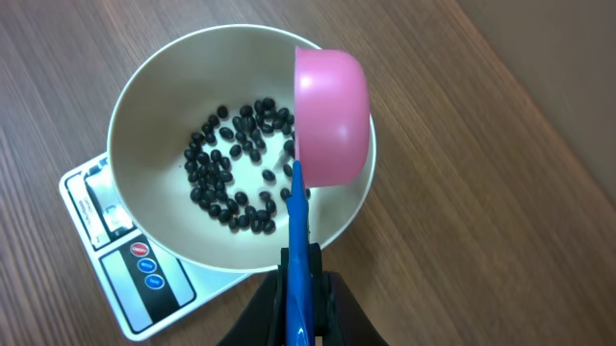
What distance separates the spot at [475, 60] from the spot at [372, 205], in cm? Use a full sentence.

From the spot at [475, 60] to the spot at [372, 205] it is 22.1 centimeters.

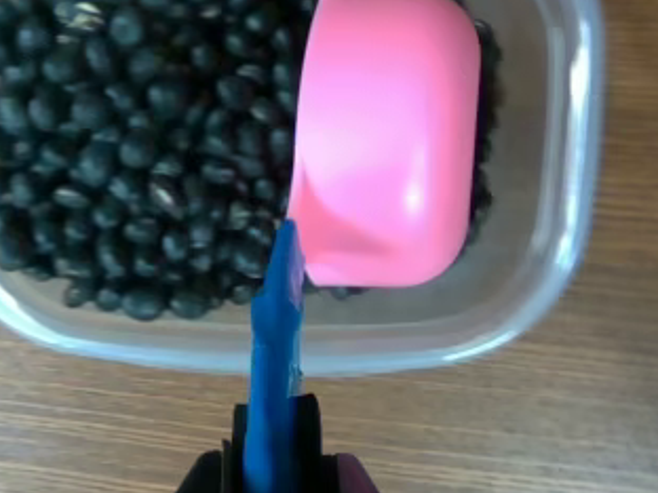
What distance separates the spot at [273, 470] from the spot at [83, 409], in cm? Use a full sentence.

From the spot at [273, 470] to the spot at [83, 409] it is 18.8 centimeters.

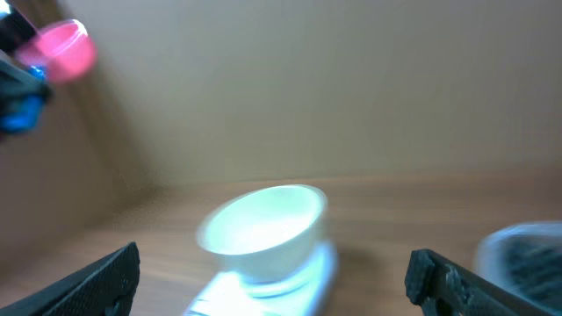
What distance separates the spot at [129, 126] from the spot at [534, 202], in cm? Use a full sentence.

From the spot at [129, 126] to the spot at [534, 202] it is 110.2 centimeters.

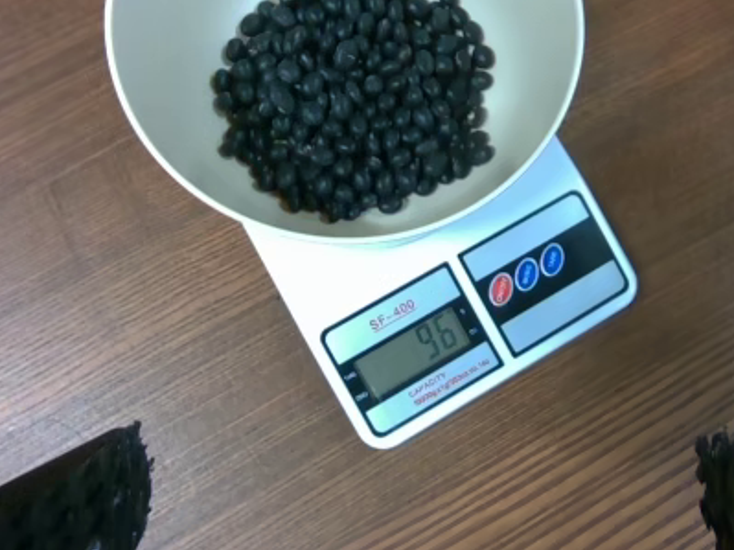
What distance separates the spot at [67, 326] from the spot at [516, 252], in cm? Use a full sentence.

From the spot at [67, 326] to the spot at [516, 252] it is 21.8 centimeters.

